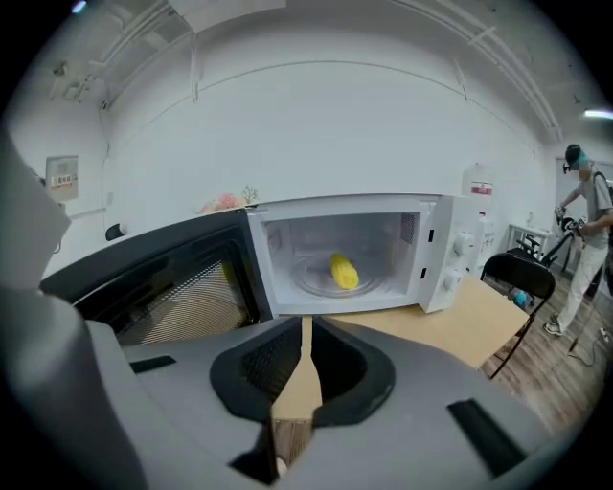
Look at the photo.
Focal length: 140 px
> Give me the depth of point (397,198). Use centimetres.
Looking through the camera, point (397,198) is about 20.4 centimetres away.
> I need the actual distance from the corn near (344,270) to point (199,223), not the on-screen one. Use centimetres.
Taking depth into account, the corn near (344,270) and point (199,223) are 26.2 centimetres apart.
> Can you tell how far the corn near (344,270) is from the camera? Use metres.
The z-distance from the camera to the corn near (344,270) is 0.294 metres.
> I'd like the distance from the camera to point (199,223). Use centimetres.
The depth of point (199,223) is 12.9 centimetres.
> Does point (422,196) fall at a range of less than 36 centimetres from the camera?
yes
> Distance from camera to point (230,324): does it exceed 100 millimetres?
yes
